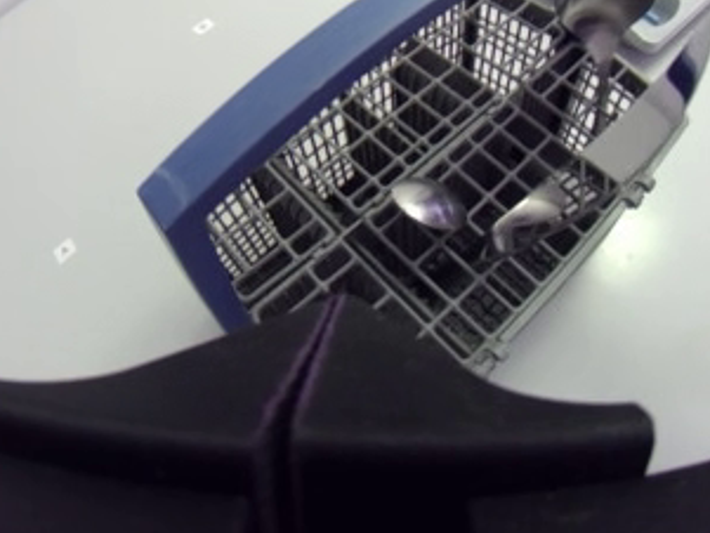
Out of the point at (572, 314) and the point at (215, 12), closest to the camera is the point at (572, 314).
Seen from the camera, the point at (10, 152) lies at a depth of 0.405 meters.
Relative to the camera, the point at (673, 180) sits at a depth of 0.333 meters.
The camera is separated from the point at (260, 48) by 0.418 meters.
